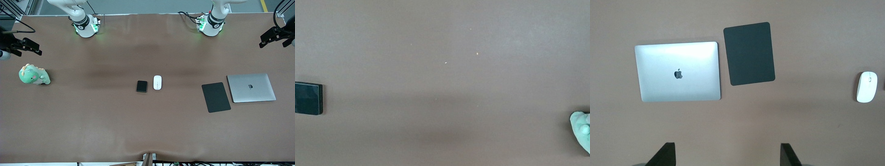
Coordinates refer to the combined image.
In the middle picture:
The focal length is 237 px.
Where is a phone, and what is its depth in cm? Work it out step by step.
Position in the image: (308, 98)
Edges: (307, 83), (307, 114)
Size in the image = 114 - 83 = 31 px
Physical size ≈ 8.4 cm
Distance from the camera = focal length * physical size / size in the image = 237 * 8.4 / 31 = 64.2 cm
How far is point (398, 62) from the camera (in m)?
0.603
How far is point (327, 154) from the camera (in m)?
0.670
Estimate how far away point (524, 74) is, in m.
0.597
